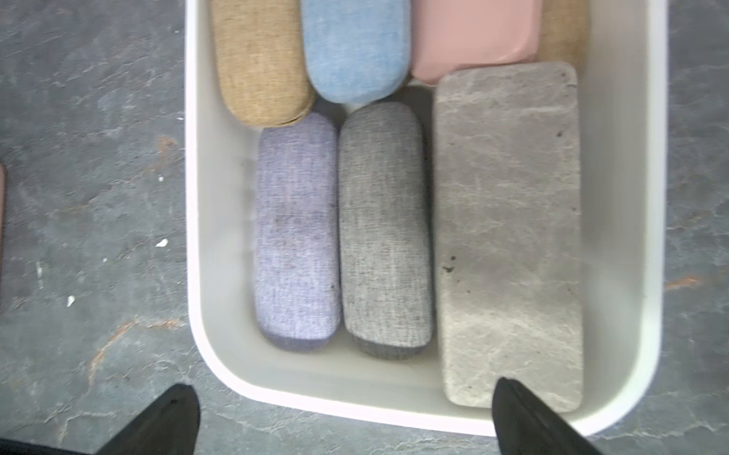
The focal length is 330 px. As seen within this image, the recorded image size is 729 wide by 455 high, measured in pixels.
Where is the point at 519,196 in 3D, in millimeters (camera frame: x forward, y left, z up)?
(163, -75, 15)

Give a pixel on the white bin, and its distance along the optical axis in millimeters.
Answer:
(191, 224), 197 millimeters

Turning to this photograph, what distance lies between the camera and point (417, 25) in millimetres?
182

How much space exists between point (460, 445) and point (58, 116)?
1.461 feet

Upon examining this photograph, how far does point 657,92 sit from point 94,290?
0.43 meters

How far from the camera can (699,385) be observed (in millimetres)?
223

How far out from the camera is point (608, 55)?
0.577 ft

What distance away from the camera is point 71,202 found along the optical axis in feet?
0.97

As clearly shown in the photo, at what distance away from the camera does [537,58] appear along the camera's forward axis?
190mm

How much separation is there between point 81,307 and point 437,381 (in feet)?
1.08

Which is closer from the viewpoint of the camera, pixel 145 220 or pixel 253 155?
pixel 253 155

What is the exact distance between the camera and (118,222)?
28.8 centimetres

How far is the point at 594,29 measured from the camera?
0.19m

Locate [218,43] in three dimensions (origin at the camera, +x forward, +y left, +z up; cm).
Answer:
(19.1, 9.0, 10.6)

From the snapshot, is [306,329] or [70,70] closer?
[306,329]

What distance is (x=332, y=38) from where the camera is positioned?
17.2 cm

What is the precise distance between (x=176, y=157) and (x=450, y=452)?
1.025 ft

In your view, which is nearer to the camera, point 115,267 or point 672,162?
point 672,162
